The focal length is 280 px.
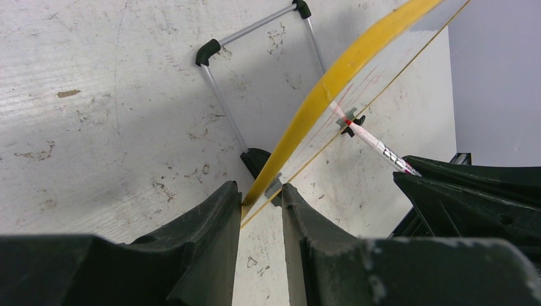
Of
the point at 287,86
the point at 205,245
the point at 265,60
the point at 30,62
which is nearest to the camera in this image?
the point at 205,245

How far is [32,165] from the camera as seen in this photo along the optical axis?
0.166 metres

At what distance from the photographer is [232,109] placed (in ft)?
0.842

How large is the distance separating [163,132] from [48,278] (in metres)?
0.197

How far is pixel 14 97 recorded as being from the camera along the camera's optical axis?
0.522ft

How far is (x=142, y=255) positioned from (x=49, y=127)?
176 mm

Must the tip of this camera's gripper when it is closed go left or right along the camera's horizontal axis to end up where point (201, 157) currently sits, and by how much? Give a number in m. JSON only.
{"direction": "left", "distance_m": 0.053}

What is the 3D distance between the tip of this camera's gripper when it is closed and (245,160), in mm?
119

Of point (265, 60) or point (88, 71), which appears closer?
point (88, 71)

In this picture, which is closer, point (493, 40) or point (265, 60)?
point (265, 60)

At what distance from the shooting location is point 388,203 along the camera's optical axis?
467mm

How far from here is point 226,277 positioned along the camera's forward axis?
10.7 centimetres

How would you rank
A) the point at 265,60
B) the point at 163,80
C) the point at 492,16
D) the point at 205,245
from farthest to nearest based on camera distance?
the point at 492,16 → the point at 265,60 → the point at 163,80 → the point at 205,245

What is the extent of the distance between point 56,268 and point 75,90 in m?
0.186

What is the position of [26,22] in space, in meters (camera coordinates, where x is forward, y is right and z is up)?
(0.160, -0.143, 0.079)

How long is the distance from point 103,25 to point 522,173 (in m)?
0.333

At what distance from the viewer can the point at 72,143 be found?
17.8 cm

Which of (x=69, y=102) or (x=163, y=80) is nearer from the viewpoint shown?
(x=69, y=102)

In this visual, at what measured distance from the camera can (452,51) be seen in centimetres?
67.6

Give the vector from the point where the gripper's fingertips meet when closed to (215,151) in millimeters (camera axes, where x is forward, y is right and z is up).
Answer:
(99, -43, 22)

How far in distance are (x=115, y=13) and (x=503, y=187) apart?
322 mm

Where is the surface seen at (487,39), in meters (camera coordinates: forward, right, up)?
(0.618, 0.494, 0.265)

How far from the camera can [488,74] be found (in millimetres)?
641

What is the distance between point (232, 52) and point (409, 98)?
37.5cm

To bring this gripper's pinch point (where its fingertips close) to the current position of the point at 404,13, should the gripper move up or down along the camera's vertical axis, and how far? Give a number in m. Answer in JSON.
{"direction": "up", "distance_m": 0.063}

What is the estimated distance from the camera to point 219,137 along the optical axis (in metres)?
0.249

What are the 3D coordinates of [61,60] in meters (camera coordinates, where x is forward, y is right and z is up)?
(0.172, -0.131, 0.061)
